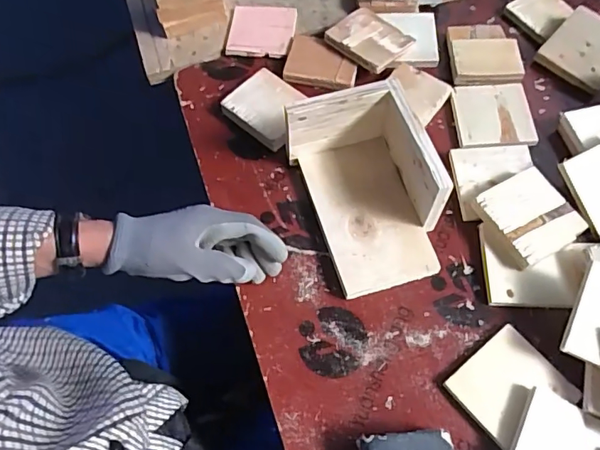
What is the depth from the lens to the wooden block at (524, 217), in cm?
53.9
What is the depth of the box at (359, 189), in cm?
53.0
